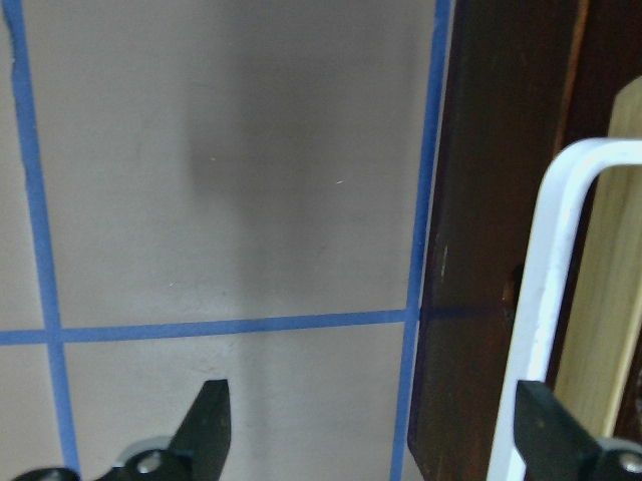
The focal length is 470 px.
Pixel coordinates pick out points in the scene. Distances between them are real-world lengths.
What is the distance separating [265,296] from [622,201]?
0.726 ft

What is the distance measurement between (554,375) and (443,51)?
0.201 m

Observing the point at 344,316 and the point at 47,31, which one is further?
the point at 344,316

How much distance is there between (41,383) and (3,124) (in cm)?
16.7

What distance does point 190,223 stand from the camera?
297mm

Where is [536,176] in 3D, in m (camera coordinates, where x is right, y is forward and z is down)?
(0.097, 0.219, -0.029)

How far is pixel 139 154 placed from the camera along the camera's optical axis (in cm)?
28.0

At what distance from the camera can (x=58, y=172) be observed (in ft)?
0.899

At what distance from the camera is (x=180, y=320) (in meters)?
0.314

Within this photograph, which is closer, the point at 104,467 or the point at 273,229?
the point at 273,229

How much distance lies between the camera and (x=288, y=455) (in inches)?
14.24

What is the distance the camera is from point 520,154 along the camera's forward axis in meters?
0.230

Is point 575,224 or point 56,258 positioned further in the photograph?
point 56,258

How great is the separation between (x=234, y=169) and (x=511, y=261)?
170 mm

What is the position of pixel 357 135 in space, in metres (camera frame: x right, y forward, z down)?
(0.018, 0.301, -0.066)

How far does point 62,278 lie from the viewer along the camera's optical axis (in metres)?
0.292

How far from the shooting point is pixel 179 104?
10.84 inches

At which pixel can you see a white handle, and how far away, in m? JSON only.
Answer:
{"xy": [546, 301], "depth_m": 0.177}
